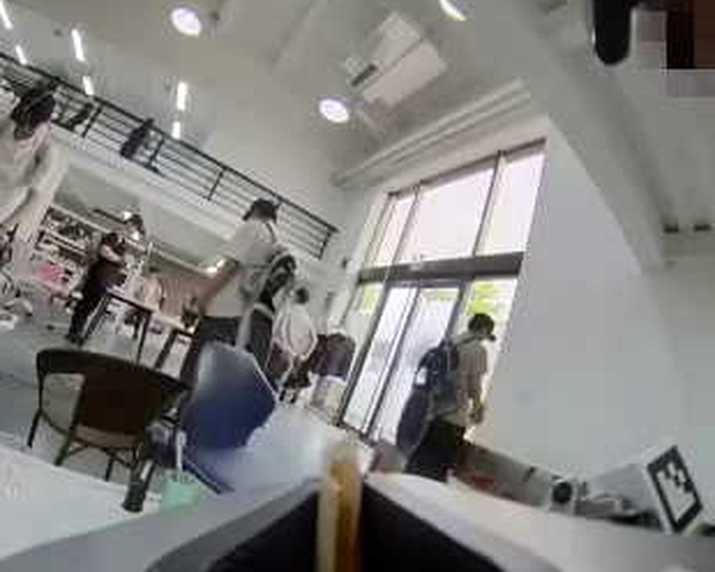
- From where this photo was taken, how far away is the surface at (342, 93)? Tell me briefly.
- That's 5.85 m.
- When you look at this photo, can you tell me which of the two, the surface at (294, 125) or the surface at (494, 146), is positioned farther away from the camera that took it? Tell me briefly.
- The surface at (294, 125) is further.
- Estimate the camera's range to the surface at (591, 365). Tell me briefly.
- That's 2.30 m.
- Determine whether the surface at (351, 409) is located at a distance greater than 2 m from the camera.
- Yep
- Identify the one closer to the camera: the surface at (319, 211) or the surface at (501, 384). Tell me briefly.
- That's the surface at (501, 384).
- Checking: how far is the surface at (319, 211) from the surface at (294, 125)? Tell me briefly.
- Approximately 1.67 m.
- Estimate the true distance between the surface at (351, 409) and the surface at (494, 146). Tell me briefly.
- Approximately 4.17 m.
